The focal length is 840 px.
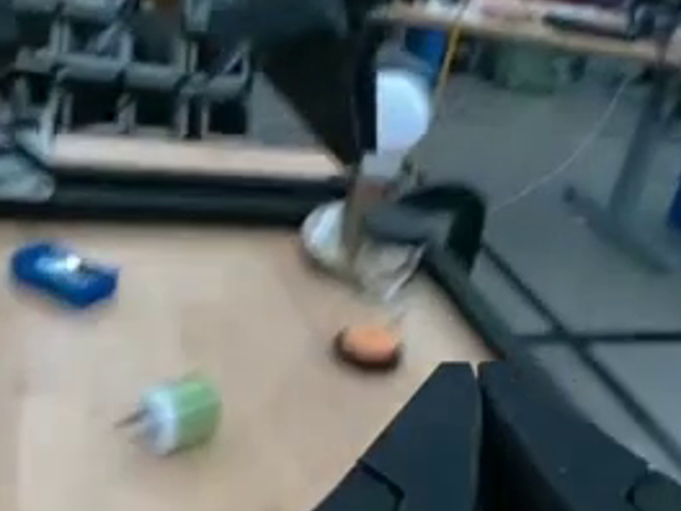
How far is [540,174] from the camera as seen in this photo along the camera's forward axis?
12.081 feet

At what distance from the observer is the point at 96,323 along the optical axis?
1.753 feet

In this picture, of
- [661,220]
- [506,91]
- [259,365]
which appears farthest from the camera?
[506,91]

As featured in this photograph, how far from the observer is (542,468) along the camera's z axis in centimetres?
7.3

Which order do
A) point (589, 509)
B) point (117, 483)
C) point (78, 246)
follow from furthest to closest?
1. point (78, 246)
2. point (117, 483)
3. point (589, 509)

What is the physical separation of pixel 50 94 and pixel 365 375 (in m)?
1.853

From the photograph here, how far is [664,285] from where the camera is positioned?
9.414 ft

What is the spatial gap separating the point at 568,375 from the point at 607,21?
122.0 cm

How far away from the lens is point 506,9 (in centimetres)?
254.9

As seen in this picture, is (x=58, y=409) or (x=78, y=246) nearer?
(x=58, y=409)

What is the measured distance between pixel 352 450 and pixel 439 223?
0.302 m

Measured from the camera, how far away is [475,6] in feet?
8.062

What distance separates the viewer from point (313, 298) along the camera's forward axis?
0.609m

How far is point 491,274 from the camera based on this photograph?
2.693 metres

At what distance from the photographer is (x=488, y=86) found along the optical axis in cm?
495.2

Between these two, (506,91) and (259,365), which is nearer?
(259,365)

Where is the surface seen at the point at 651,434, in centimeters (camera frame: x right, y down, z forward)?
(78.0, 44.8, 203.9)

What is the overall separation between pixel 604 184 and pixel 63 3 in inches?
97.96

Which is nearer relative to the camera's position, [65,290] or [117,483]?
[117,483]

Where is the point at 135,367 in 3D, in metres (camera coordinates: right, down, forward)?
(-0.120, 0.066, 0.500)

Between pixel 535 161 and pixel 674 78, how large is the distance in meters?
0.991

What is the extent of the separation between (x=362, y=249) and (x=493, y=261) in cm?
221.5

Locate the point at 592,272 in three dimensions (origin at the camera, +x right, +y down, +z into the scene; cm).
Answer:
(87.9, 5.8, 285.4)
